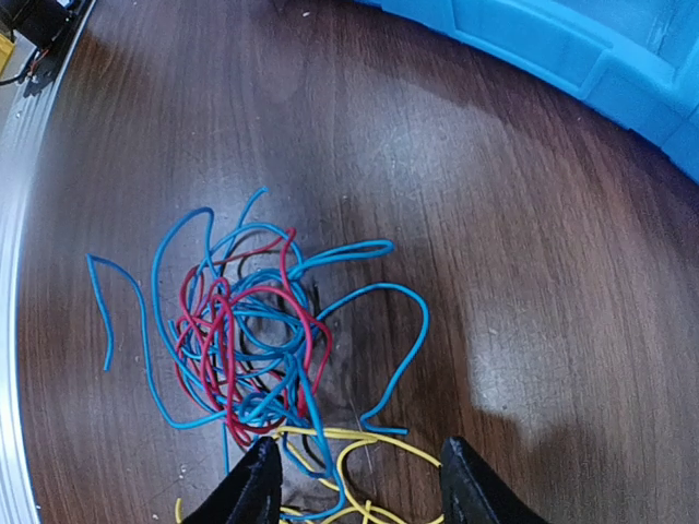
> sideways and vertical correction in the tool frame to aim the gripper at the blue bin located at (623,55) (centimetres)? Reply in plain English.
The sideways and vertical offset from the gripper's axis to the blue bin located at (623,55) is 9.7 centimetres right and 11.7 centimetres up.
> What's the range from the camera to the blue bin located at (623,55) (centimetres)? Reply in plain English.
From the viewpoint of this photo, the blue bin located at (623,55) is 9.7 centimetres away.
